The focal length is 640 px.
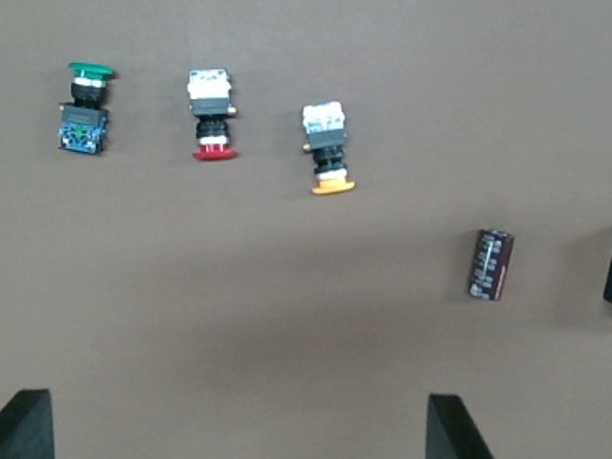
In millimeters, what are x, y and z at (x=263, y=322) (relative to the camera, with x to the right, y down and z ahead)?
(-41, 87, 614)

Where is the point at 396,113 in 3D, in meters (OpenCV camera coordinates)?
(0.083, -0.107, 0.584)

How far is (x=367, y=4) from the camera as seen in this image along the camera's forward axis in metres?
0.565

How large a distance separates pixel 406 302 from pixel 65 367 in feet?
1.089

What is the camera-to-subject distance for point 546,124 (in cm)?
59.0

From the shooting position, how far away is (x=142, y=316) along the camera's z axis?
2.001 feet

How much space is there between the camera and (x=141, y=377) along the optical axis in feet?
2.035

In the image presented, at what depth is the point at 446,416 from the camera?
0.140 m

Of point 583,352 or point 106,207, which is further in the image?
point 583,352

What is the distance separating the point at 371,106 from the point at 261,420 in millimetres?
318

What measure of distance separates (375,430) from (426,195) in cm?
23.3

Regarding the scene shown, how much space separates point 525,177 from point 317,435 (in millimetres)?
316

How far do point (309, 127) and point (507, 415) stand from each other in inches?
13.37

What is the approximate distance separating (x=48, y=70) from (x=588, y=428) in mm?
617

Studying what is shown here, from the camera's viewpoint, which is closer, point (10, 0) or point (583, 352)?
point (10, 0)

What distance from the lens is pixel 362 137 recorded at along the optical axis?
58.7 cm

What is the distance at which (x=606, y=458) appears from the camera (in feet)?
2.131

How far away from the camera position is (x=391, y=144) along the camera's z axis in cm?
58.9

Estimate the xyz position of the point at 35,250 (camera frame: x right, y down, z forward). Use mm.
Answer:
(-255, 19, 595)

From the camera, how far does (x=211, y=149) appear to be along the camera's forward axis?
0.560 metres
